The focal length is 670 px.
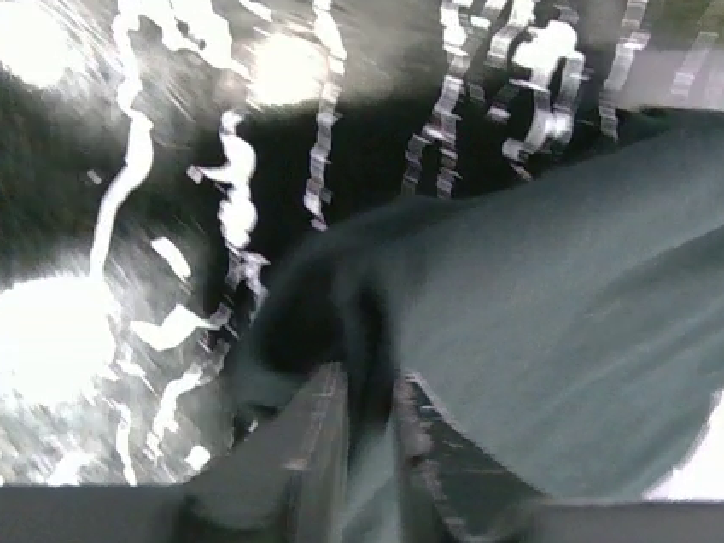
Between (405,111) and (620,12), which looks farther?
(620,12)

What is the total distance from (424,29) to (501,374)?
0.110 meters

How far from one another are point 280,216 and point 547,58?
10.8 centimetres

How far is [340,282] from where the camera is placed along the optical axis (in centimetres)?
16.8

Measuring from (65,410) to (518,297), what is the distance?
126 millimetres

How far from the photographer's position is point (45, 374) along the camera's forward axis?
160 millimetres

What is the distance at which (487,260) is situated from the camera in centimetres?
18.2

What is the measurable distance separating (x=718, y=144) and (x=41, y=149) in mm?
207

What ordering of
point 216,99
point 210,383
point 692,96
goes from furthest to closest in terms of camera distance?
point 692,96 → point 210,383 → point 216,99

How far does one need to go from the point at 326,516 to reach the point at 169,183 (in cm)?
9.6

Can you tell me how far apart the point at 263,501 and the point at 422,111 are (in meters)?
0.147

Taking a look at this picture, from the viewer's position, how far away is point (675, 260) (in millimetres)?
243

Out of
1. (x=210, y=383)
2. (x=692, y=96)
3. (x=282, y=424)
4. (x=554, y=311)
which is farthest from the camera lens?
(x=692, y=96)

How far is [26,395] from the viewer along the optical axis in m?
0.159

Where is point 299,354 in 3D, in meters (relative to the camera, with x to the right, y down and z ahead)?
(-0.016, 0.021, 0.172)

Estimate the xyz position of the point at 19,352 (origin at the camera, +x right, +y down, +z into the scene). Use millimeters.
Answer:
(-79, 19, 154)

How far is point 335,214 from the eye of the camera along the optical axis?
0.639 ft

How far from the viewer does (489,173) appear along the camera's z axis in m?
0.227

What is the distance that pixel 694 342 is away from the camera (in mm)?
282

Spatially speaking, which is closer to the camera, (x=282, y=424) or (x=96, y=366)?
(x=282, y=424)

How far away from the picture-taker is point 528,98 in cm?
22.4

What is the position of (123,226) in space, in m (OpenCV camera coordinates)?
(-0.056, -0.011, 0.158)
